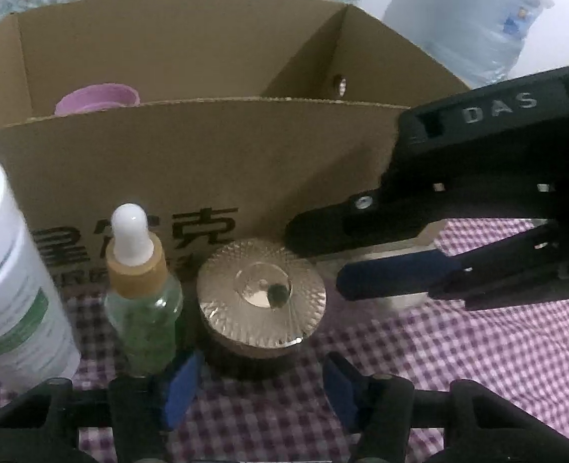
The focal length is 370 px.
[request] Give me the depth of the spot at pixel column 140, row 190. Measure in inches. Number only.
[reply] 5.5
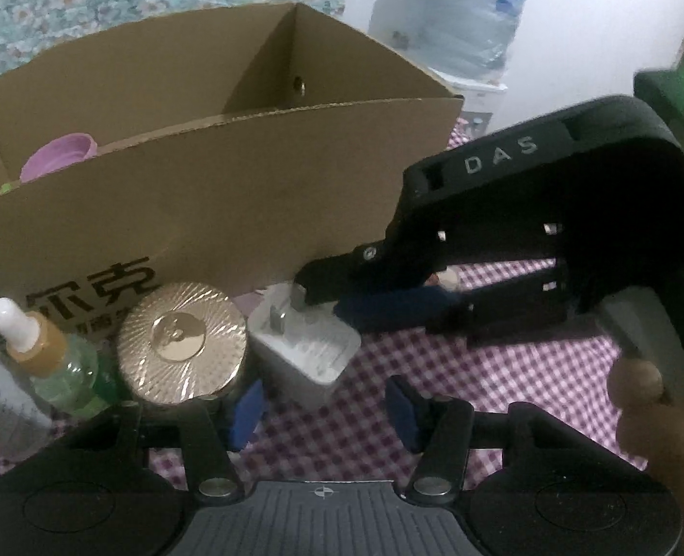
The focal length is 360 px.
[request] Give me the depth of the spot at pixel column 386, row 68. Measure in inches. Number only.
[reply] 7.3
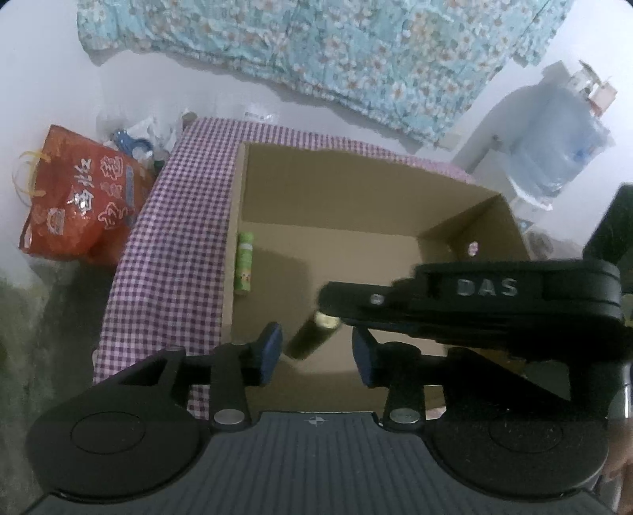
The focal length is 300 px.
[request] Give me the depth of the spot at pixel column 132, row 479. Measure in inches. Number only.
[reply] 1.4
